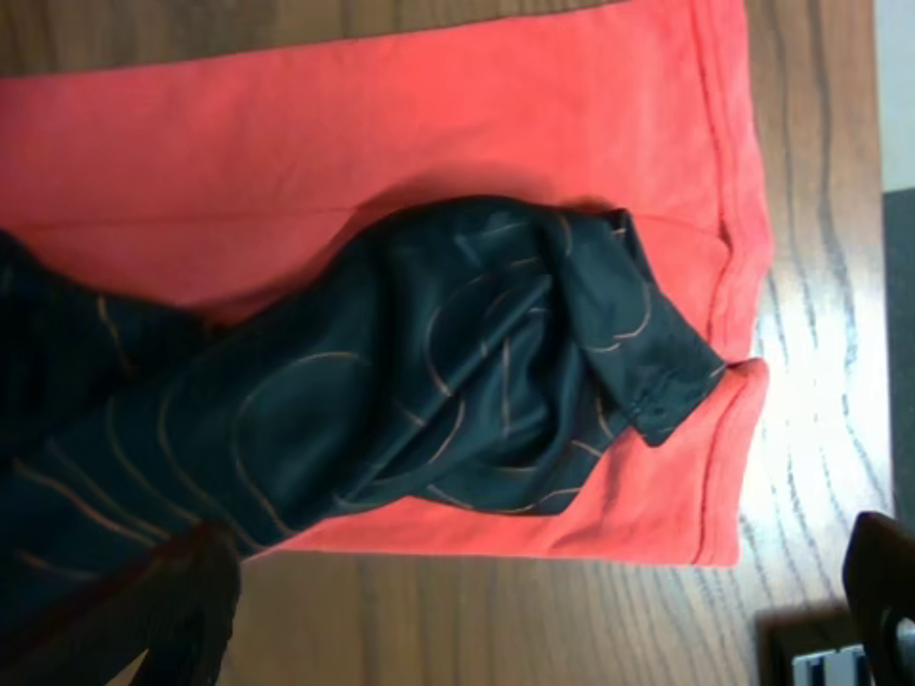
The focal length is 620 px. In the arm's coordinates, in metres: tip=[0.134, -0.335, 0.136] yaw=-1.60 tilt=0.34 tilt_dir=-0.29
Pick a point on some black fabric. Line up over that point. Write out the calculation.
Black fabric: pixel (441, 380)
Where the gripper would land: (504, 402)
Error right in the image ≈ -0.022 m
Error up in the image ≈ 0.009 m
Image right, in the arm's axes = (cos(yaw), sin(yaw)) = (cos(-1.60), sin(-1.60)) = (-0.029, -1.000)
Image up, in the arm's axes = (-sin(yaw), cos(yaw)) = (1.000, -0.029)
Move = error right × image right + error up × image up = -0.022 × (-0.029, -1.000) + 0.009 × (1.000, -0.029) = (0.010, 0.022) m
New position = tip + move = (0.134, -0.335) + (0.010, 0.022) = (0.144, -0.313) m
Distance to move = √(0.010² + 0.022²) = 0.024 m
Lined up before the move (within 0.02 m)? 0.024 ≥ 0.02, so no
